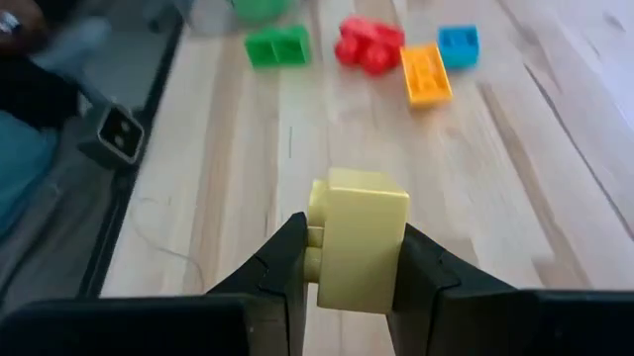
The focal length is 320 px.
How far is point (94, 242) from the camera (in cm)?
29.4
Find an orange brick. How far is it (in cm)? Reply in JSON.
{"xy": [426, 74], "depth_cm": 26.7}
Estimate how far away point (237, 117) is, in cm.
32.6
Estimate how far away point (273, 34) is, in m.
0.331
